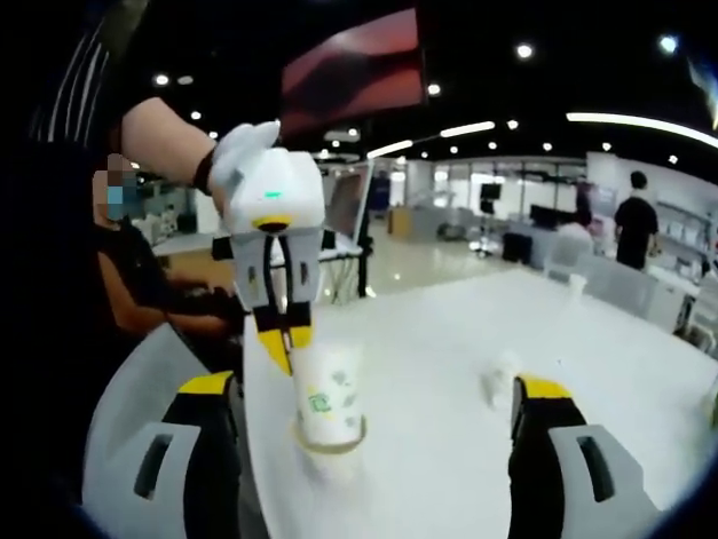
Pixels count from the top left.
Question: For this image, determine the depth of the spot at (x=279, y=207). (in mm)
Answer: It's about 140mm away.

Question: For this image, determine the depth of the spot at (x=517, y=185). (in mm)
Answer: It's about 4543mm away.

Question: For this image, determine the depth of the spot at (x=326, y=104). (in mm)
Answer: It's about 613mm away.

